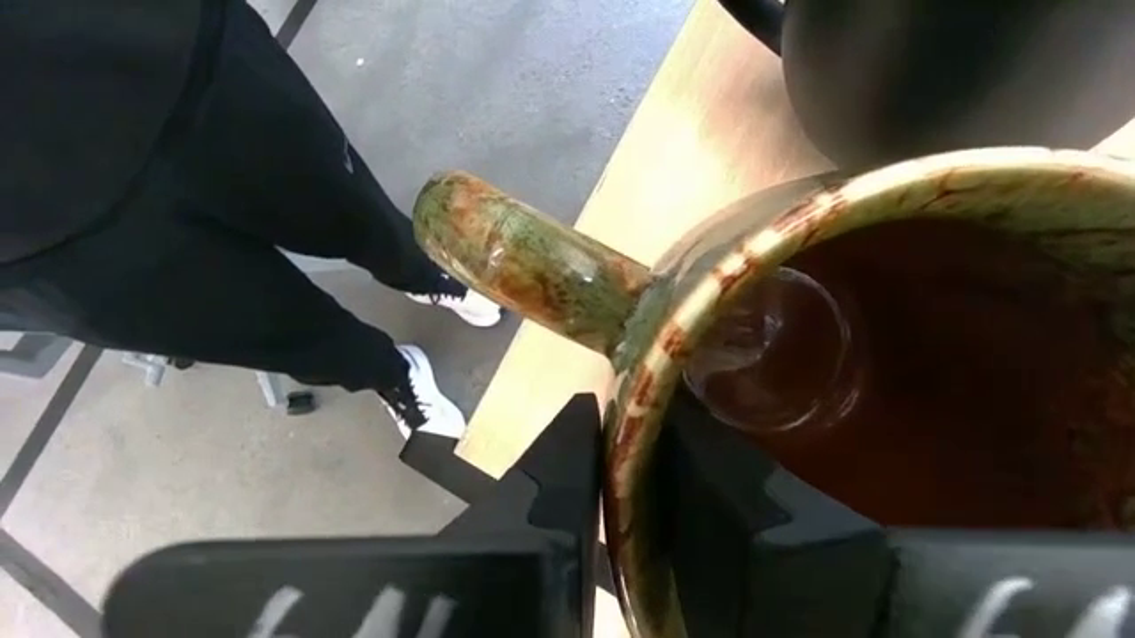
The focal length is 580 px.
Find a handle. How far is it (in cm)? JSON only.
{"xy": [550, 273], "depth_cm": 10.4}
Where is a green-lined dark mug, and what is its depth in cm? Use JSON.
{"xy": [1047, 197], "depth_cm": 8.4}
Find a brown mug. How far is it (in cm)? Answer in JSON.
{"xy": [928, 273], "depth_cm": 12.7}
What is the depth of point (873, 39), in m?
0.14
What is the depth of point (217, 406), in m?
1.27
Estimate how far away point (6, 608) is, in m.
1.27
